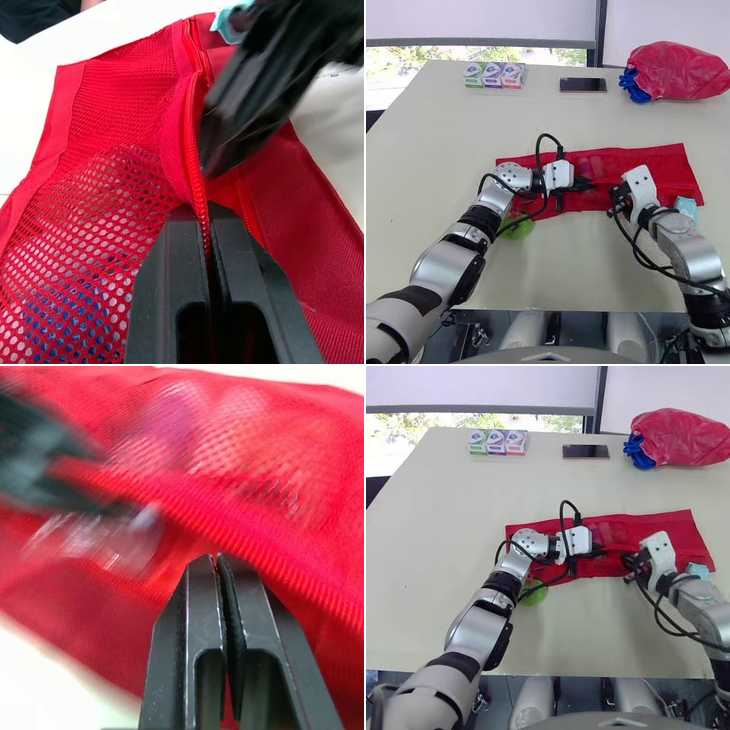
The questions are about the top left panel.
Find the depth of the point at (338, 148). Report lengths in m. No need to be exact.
Its depth is about 0.14 metres.
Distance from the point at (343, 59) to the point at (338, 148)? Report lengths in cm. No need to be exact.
Around 4 centimetres, point to point.
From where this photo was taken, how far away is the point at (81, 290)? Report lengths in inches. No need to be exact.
The camera is 4 inches from the point at (81, 290).
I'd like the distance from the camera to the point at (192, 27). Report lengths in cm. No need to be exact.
Roughly 21 centimetres from the viewpoint.
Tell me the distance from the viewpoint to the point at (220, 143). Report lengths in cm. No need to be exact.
I'd estimate 12 centimetres.
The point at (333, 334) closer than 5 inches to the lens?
Yes
